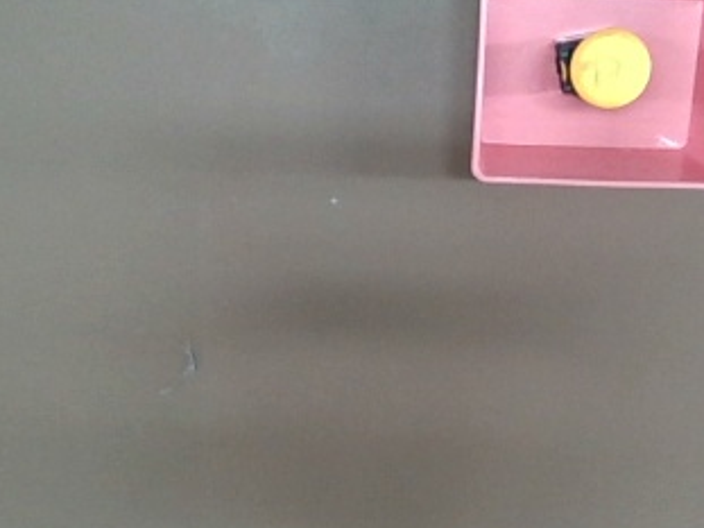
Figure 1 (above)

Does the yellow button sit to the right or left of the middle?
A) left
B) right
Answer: B
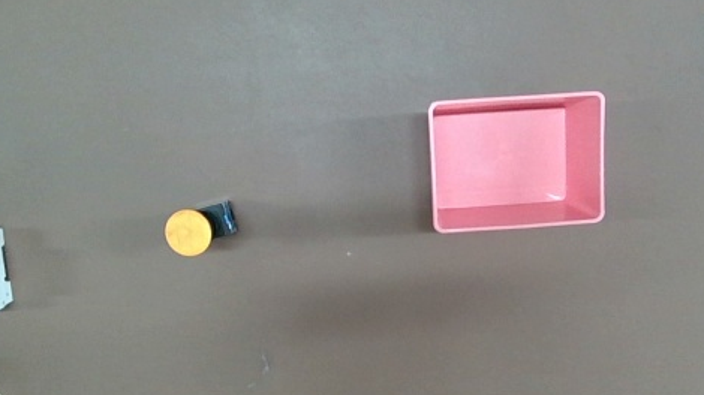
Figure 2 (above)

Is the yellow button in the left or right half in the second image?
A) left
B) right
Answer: A
